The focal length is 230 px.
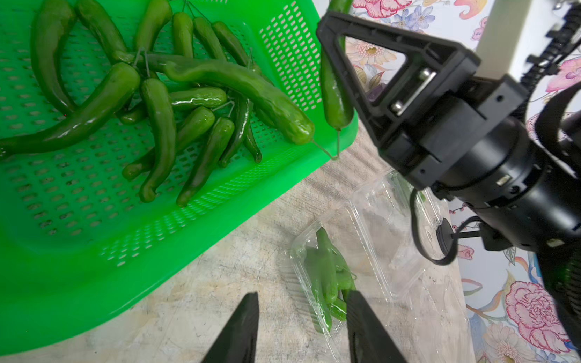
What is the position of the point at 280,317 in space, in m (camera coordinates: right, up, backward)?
(-0.010, -0.147, -0.279)

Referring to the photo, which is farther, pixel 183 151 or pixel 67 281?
pixel 183 151

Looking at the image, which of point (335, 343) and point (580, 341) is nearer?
point (580, 341)

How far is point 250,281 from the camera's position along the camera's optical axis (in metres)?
0.266

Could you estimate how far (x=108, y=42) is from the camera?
201 mm

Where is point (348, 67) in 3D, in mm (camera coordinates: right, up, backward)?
(33, 61, -129)

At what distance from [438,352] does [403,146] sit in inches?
22.97

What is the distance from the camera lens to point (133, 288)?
0.121 metres

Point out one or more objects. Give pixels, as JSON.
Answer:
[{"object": "open clear container", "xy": [299, 273]}]

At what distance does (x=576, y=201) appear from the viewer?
0.125 meters

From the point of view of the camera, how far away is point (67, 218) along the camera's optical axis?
0.178m

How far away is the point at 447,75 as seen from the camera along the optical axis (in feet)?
0.360

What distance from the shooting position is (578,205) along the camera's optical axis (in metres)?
0.125

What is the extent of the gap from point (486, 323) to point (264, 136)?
863 millimetres

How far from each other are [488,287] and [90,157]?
997 mm

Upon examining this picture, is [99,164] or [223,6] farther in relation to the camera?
[223,6]

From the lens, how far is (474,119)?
4.03 inches

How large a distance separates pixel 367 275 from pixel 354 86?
13.96 inches
